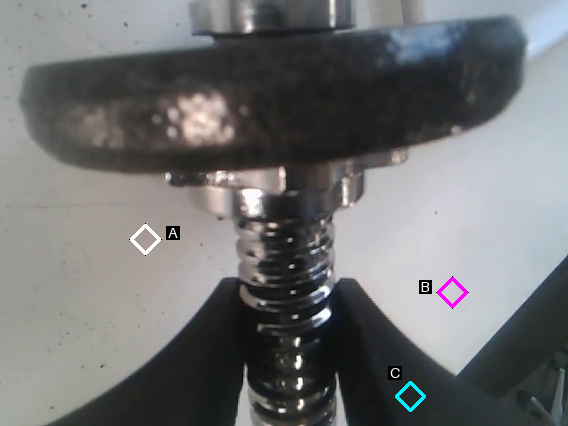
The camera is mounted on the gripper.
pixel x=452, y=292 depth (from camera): 10 inches
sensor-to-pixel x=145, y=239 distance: 5 inches
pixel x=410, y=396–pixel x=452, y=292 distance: 8 inches
